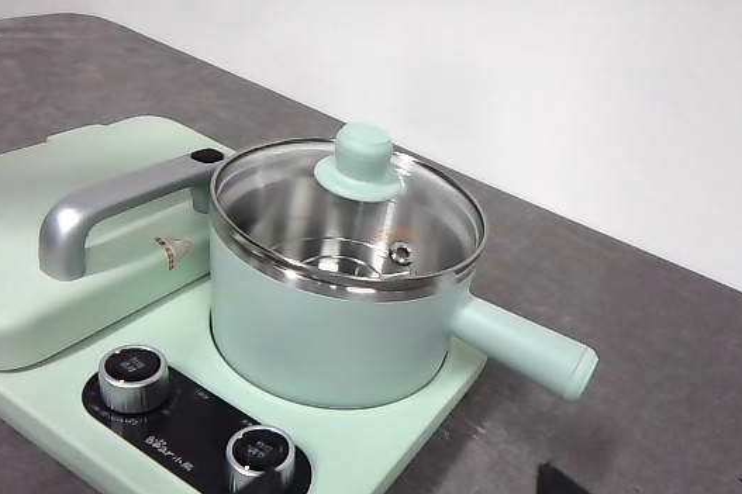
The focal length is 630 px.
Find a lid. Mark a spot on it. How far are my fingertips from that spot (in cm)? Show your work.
Where the fingertips would meet: at (413, 488), depth ~ 12.3 cm
Lid: at (355, 204), depth ~ 37.8 cm
Forward = object depth - fingertip depth = 37.8 - 12.3 = 25.5 cm
Right of the fingertips ~ -3.3 cm
Down from the fingertips ~ -10.8 cm
Straight-line distance = sqrt(forward**2 + right**2 + down**2) = sqrt(25.5**2 + (-3.3)**2 + (-10.8)**2) = 27.9 cm
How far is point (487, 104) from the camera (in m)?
0.77
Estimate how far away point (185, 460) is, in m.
0.32
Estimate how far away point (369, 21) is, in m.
0.79
